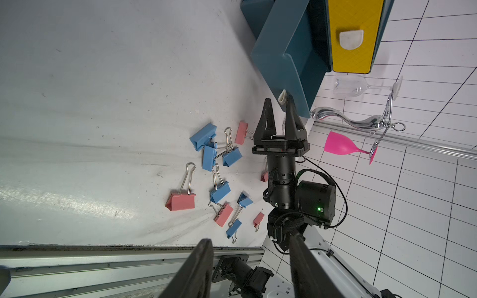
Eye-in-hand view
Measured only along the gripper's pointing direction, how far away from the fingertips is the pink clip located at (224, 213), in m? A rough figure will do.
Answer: 0.26 m
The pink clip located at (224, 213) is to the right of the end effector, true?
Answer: no
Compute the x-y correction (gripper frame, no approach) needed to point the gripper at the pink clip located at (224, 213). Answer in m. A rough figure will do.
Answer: 0.06 m left; 0.25 m down
